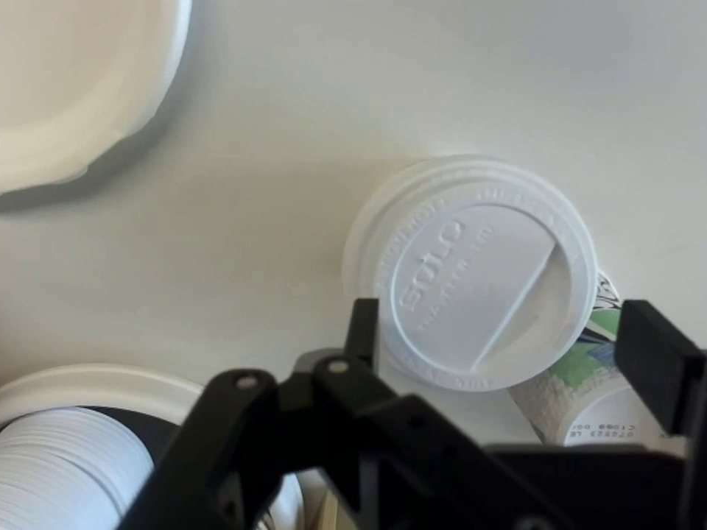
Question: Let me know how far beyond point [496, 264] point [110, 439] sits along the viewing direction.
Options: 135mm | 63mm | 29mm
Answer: 135mm

